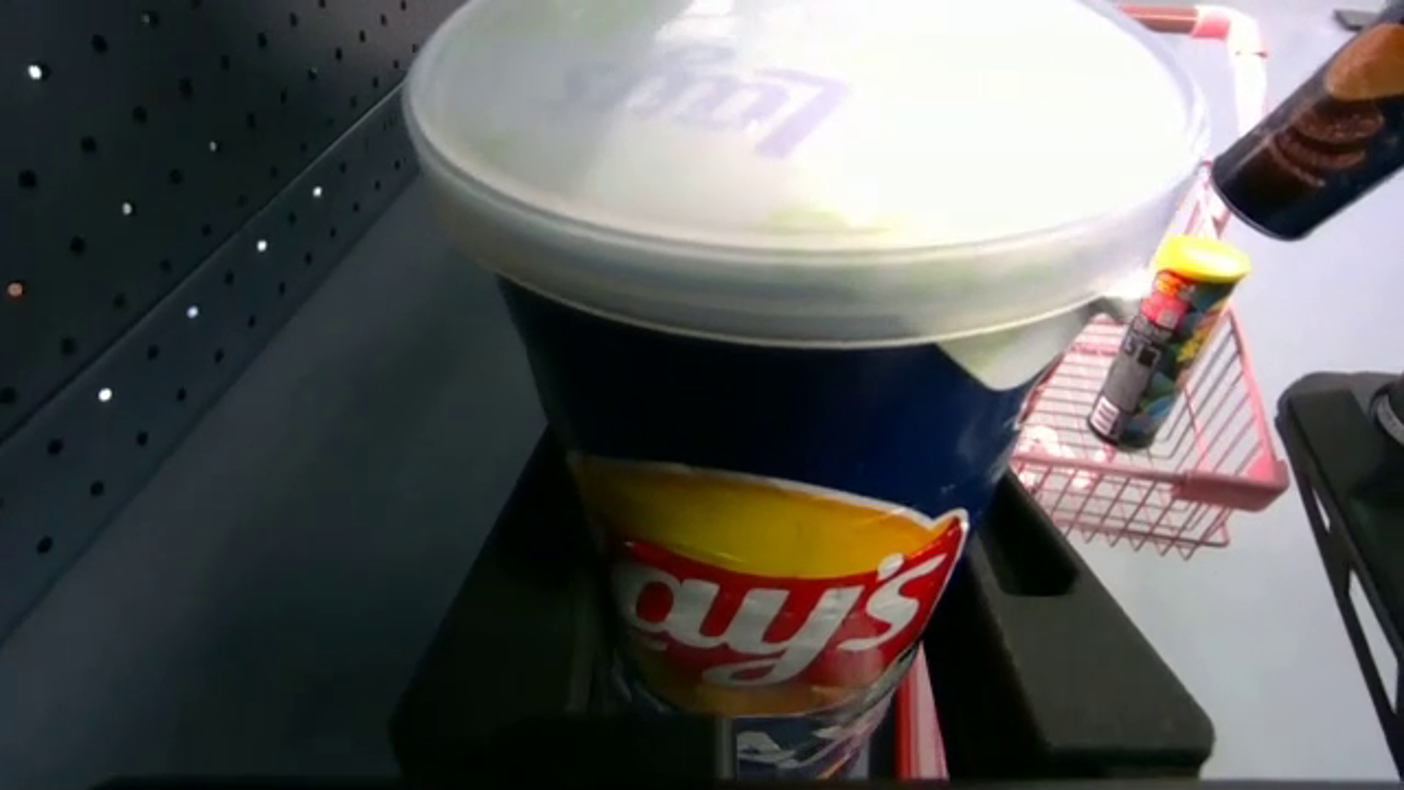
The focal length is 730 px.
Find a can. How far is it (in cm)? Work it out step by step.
Position in the image: (1201, 264)
Edge pixels: (1105, 440), (1214, 240)
Size in the image = √((1214 − 1105)² + (440 − 240)²) = 228 px
True size ≈ 20.3 cm
Distance from the camera = focal length × true size / size in the image = 730 × 20.3 / 228 = 65.0 cm
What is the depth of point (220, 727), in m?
0.226
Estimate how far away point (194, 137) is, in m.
0.316
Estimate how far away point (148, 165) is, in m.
0.294
